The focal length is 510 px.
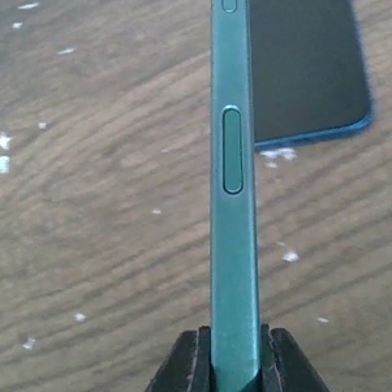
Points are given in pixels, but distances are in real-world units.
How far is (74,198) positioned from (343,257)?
14.1cm

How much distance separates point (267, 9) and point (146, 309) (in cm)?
17.5

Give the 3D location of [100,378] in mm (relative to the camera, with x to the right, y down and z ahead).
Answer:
(-40, 77, 222)

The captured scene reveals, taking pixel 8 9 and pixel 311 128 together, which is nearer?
pixel 311 128

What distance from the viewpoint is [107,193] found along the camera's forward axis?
268mm

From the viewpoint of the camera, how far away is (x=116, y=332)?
22.9cm

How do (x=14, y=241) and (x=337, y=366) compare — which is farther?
(x=14, y=241)

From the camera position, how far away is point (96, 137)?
28.9cm

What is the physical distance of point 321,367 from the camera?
19.4 cm

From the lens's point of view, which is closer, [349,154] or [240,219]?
[240,219]

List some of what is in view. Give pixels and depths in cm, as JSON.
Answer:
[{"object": "green phone", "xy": [231, 157], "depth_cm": 9.1}]

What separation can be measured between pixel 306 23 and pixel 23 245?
0.190 meters

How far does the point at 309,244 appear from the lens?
0.219 metres

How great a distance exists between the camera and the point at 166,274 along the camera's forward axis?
235mm

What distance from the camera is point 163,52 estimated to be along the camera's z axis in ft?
1.003

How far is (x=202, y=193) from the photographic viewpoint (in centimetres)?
24.9

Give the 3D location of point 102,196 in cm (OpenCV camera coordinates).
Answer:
(-4.8, 0.0, 26.8)
